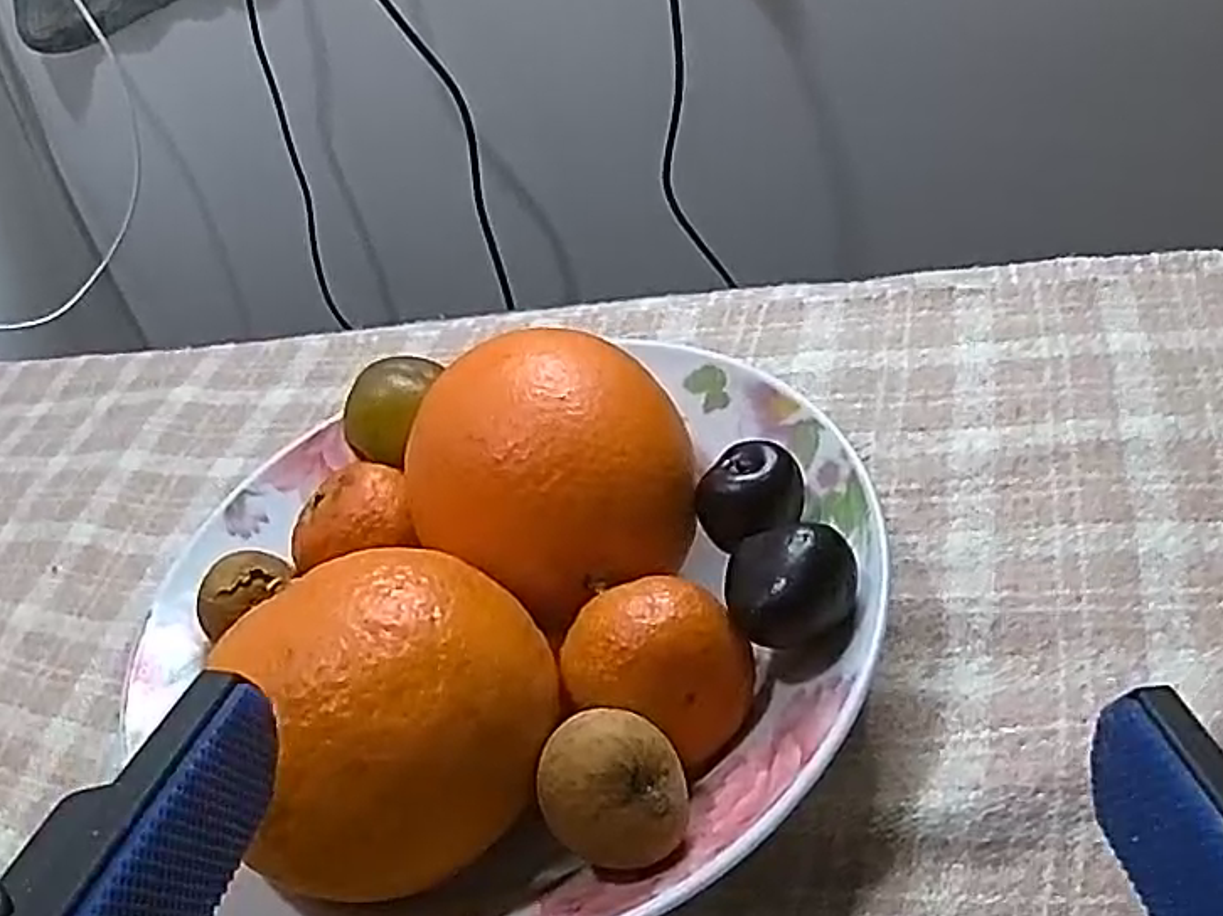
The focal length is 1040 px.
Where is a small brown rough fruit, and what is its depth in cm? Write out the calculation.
Location: (607, 777)
Opposite edges: (538, 789), (688, 789)
Size in the image = 688 − 538 = 150 px
True size ≈ 2.5 cm
Distance = focal length × true size / size in the image = 1040 × 2.5 / 150 = 17.3 cm
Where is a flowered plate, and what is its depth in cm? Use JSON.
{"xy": [523, 906], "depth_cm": 16.7}
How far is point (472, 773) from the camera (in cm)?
15.8
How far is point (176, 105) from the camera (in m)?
0.556
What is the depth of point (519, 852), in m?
0.186
